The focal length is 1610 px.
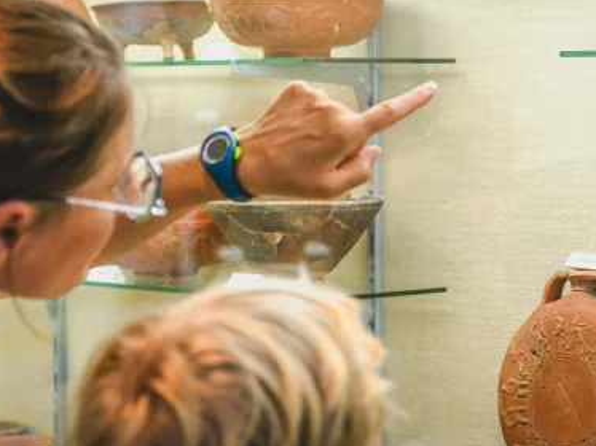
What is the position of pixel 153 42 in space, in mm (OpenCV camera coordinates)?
(-281, -353, 3142)

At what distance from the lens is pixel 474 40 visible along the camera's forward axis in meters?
2.95

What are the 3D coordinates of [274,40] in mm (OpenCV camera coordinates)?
(-42, -331, 2913)

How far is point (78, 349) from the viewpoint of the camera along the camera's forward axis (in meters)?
3.66

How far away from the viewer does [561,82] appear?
9.24 ft

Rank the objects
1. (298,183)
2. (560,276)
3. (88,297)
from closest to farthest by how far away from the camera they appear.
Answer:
(298,183) → (560,276) → (88,297)

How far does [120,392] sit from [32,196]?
0.90 ft

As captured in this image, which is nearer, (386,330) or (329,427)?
(329,427)

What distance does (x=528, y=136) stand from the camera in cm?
287

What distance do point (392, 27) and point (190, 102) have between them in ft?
1.59

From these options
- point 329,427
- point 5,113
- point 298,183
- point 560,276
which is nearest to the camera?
point 329,427

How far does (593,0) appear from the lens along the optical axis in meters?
2.76

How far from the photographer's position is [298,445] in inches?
44.4

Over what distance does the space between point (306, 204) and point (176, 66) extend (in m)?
0.49

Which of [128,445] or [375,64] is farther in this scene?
[375,64]

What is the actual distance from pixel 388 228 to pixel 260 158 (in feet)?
4.81

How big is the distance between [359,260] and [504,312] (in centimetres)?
33

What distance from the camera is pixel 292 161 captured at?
166cm

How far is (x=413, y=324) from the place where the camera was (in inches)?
122

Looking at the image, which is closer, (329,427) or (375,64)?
(329,427)

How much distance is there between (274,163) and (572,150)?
1256 mm

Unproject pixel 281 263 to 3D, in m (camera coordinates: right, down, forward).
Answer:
(-0.03, 0.07, 2.95)

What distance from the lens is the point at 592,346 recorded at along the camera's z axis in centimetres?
264
